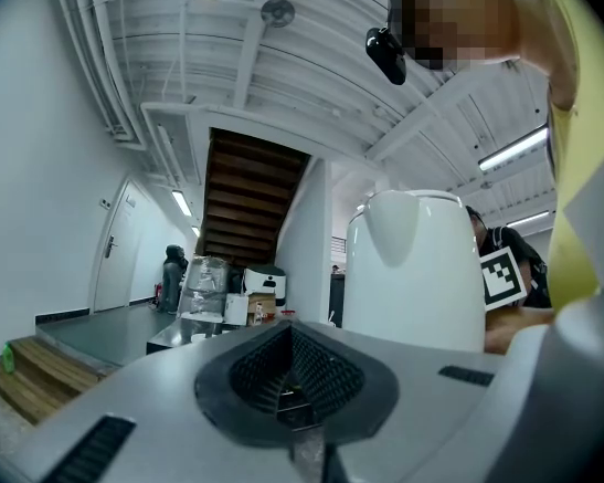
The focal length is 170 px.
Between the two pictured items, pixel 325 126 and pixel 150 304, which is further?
pixel 150 304

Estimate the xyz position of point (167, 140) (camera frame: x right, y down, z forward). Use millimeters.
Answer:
(-1692, -1278, 1534)

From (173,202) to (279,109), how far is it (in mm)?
3551

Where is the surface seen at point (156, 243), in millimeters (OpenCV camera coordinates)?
(-3582, 77, 3277)

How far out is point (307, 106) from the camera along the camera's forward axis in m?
1.53

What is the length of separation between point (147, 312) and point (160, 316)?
0.38 metres

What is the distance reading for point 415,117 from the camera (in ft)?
4.48

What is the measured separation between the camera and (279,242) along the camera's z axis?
10.799ft

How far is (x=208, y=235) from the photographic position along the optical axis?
2.73 meters

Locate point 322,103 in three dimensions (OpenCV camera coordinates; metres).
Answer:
(0.247, -1.486, 1.484)

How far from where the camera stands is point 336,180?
9.155 ft

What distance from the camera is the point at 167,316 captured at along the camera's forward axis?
8.209ft

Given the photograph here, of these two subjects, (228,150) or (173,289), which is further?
(173,289)

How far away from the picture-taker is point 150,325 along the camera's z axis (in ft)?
6.45

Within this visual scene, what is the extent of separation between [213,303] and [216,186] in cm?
163.8

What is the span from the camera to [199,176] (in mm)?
2396

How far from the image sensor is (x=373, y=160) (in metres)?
1.98

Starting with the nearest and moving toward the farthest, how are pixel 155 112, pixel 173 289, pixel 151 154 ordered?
1. pixel 155 112
2. pixel 151 154
3. pixel 173 289

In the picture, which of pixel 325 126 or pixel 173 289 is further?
pixel 173 289

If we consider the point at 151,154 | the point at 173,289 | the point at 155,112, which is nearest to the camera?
the point at 155,112

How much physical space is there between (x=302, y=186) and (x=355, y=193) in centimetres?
118.8

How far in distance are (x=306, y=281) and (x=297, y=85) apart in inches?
83.40

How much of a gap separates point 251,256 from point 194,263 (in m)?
1.37
